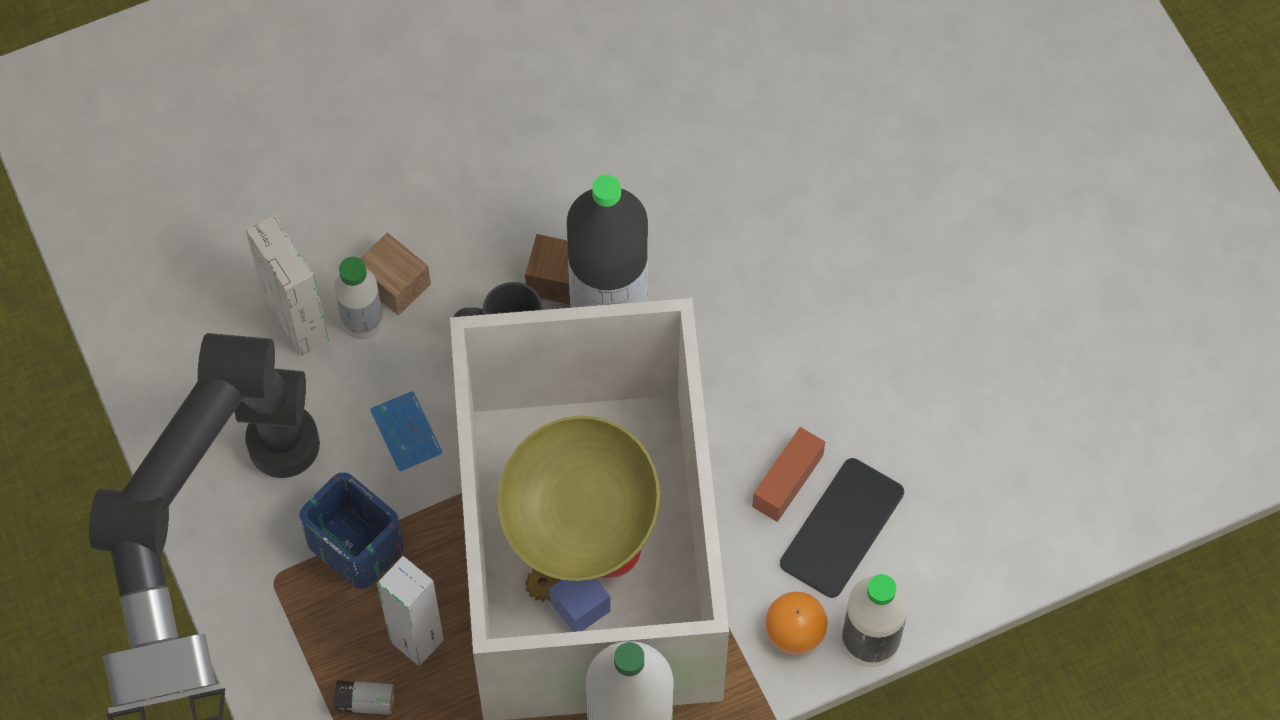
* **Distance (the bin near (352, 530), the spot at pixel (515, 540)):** 0.8 feet
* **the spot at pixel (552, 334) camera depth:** 10.1 feet
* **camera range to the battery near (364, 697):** 10.1 feet
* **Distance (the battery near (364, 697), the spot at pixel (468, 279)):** 1.7 feet
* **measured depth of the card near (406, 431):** 10.6 feet
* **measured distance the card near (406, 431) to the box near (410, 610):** 1.1 feet
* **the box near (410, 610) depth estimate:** 9.7 feet
